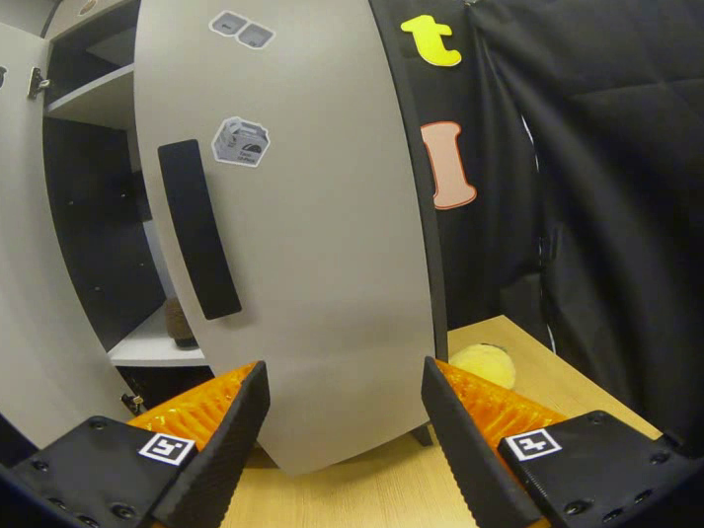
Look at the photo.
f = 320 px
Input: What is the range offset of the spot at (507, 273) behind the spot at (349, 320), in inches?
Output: Close to 26.9 in.
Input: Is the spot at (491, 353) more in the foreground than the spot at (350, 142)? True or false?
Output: false
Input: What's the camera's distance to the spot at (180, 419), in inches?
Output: Approximately 3.4 in.
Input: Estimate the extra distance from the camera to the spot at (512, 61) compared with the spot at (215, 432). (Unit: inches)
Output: By about 27.4 in.
